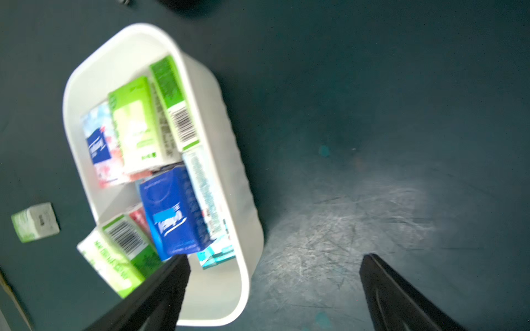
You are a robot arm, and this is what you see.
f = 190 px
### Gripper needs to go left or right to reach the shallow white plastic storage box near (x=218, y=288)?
Left

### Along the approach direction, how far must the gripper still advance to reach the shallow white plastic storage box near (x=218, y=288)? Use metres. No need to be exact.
0.05 metres

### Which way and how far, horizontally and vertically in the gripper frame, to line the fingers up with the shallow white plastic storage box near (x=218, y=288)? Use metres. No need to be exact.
Left 0.05 metres, down 0.10 metres

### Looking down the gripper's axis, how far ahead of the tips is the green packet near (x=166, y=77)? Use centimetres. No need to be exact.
11 centimetres

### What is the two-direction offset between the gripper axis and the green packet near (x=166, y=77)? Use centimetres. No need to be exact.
Left 9 centimetres, up 8 centimetres

